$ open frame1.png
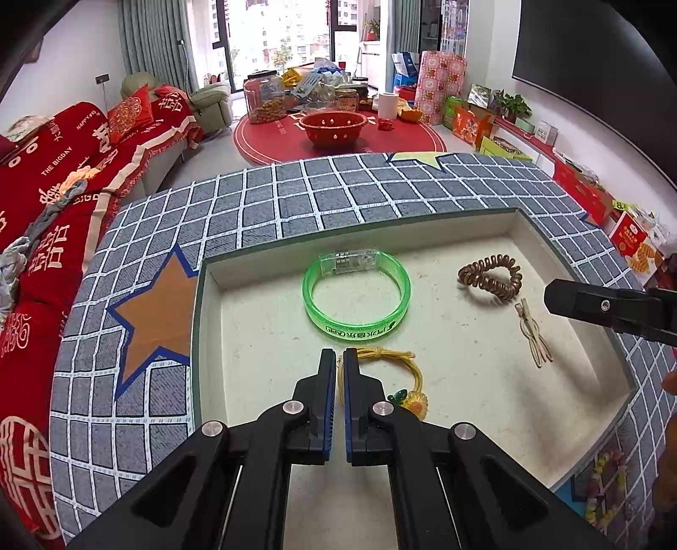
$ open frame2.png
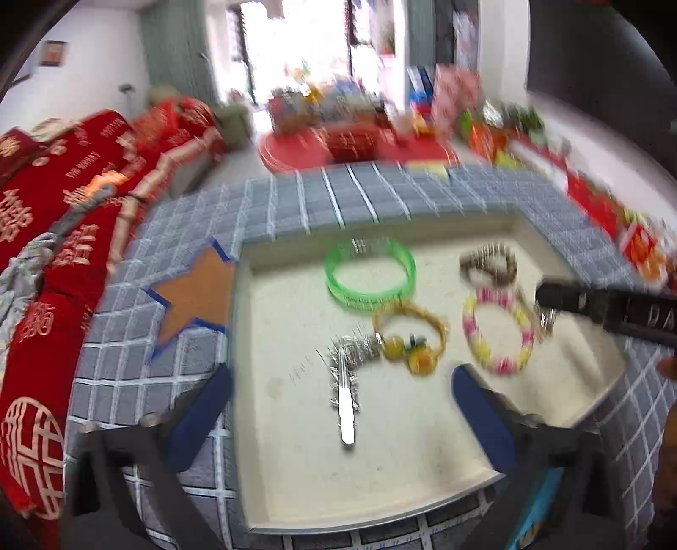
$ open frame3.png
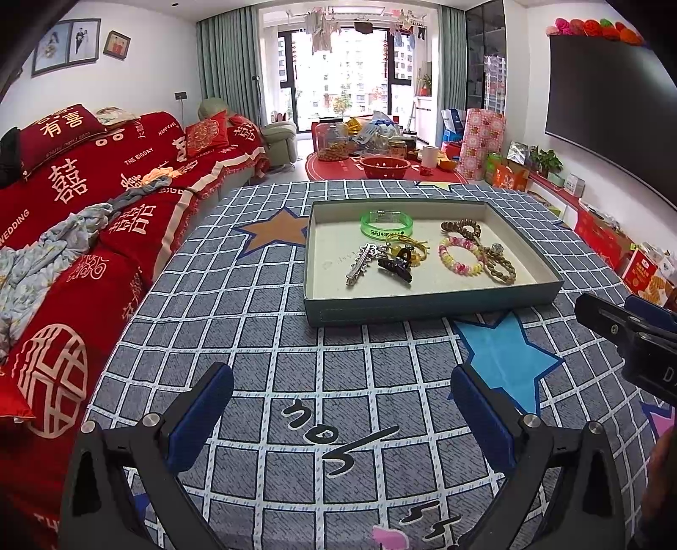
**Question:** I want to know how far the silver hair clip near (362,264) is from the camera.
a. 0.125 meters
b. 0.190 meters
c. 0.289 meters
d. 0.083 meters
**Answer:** c

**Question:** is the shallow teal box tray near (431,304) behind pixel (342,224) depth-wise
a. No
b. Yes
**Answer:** a

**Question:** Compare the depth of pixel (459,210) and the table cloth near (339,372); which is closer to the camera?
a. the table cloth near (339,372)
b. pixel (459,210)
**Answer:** a

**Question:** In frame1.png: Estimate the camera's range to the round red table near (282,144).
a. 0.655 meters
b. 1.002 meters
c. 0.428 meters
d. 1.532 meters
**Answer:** a

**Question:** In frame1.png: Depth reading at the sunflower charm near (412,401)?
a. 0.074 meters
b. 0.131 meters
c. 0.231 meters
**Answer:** b

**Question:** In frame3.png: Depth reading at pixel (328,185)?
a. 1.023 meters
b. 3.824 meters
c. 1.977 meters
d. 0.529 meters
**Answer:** d

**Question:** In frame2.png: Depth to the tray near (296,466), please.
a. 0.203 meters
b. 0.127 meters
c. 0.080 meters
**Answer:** b

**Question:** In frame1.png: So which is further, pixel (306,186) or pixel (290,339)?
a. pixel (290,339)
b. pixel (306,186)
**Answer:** b

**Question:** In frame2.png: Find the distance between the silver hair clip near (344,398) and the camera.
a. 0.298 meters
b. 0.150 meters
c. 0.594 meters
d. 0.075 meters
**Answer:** b

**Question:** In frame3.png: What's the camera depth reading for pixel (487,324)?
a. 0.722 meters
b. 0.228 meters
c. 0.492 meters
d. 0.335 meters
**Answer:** b

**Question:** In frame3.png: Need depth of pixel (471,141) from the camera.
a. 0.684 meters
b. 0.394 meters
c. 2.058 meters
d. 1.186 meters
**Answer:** c

